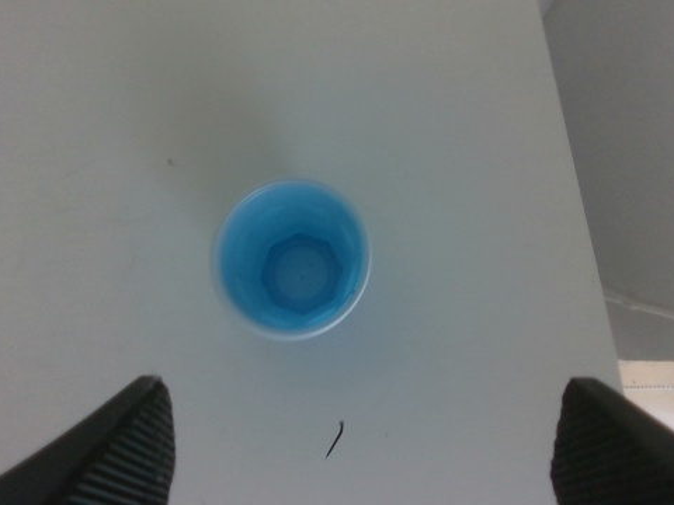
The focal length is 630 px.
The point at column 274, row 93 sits 39 cm from the camera.
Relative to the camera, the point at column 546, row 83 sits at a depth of 39 cm.
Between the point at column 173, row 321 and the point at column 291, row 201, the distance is 11 cm.
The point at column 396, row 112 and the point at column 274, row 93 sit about 8 cm from each other.
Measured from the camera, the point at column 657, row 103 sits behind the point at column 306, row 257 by 19 cm.
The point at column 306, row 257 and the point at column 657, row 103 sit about 37 cm from each other.
